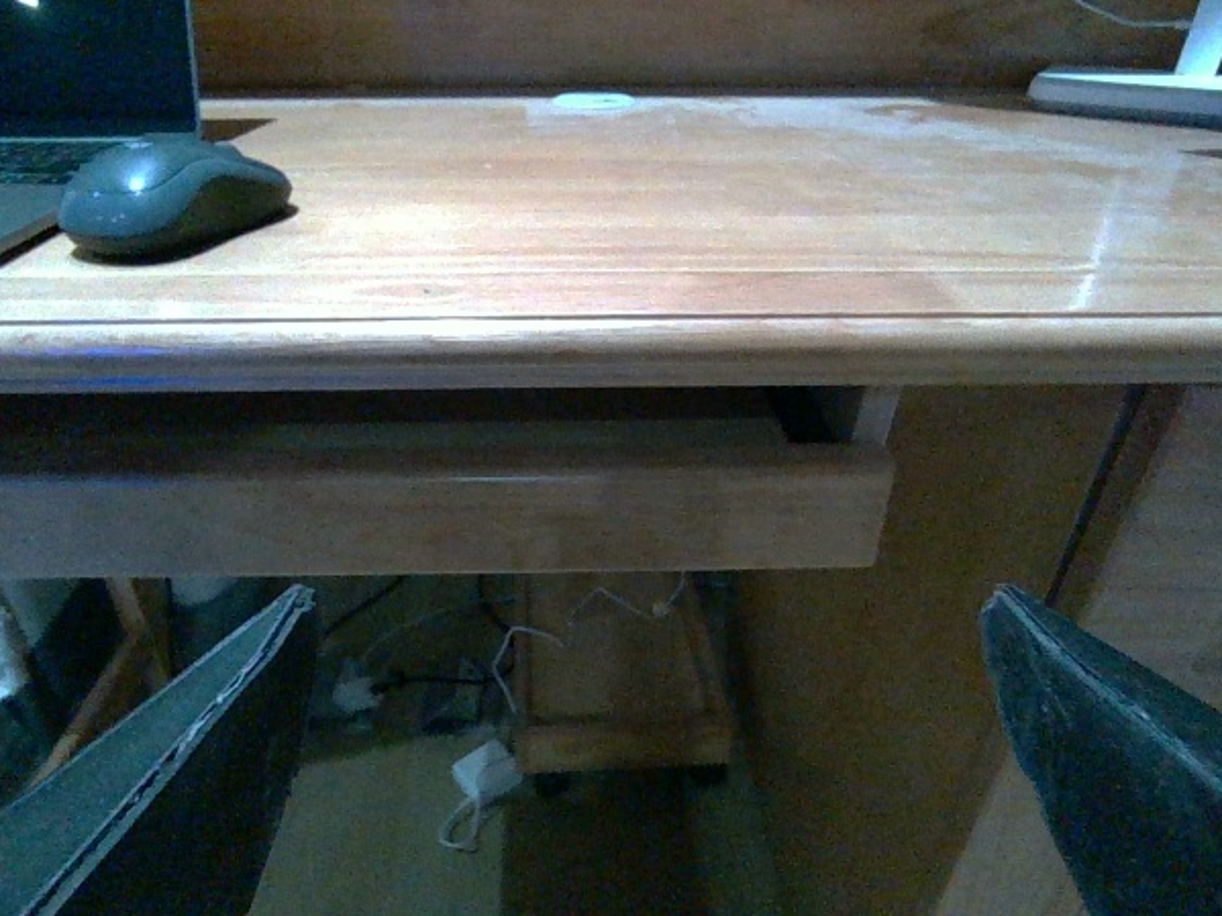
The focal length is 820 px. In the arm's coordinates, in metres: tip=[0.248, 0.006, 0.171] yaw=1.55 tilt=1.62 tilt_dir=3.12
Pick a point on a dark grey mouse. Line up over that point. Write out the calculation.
Dark grey mouse: pixel (172, 192)
Spot straight below the gripper: (637, 805)
Offset right in the image ≈ -0.166 m
Offset up in the image ≈ 0.241 m
Image right, in the arm's axes = (cos(yaw), sin(yaw)) = (cos(1.55), sin(1.55)) = (0.021, 1.000)
Image up, in the arm's axes = (-sin(yaw), cos(yaw)) = (-1.000, 0.021)
Move = offset right × image right + offset up × image up = -0.166 × (0.021, 1.000) + 0.241 × (-1.000, 0.021) = (-0.244, -0.161) m
New position = tip + move = (0.248, 0.006) + (-0.244, -0.161) = (0.004, -0.155) m
Length of the move = √((-0.244)² + (-0.161)²) = 0.292 m
Lined up before moving (within 0.02 m)? 0.292 ≥ 0.02, so no
